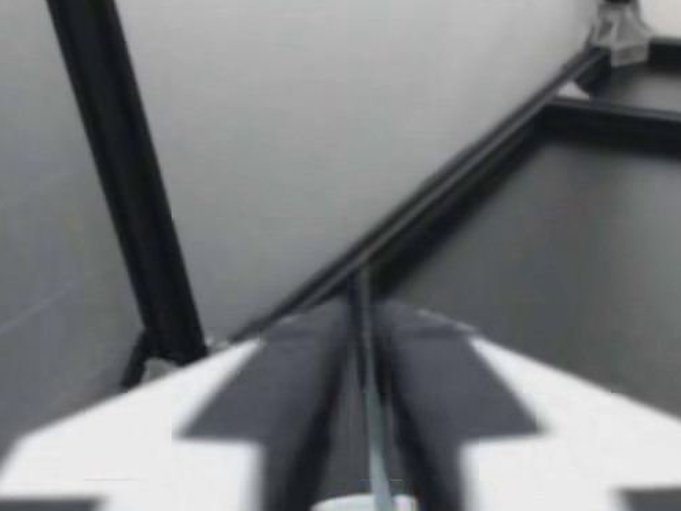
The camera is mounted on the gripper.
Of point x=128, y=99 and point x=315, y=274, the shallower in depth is point x=128, y=99.
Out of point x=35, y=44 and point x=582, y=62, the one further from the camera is point x=582, y=62.
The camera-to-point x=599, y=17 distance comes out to 31 in.
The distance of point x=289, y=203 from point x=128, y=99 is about 6 in.
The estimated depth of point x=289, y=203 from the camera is 19 in.
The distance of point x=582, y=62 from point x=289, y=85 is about 15 in.
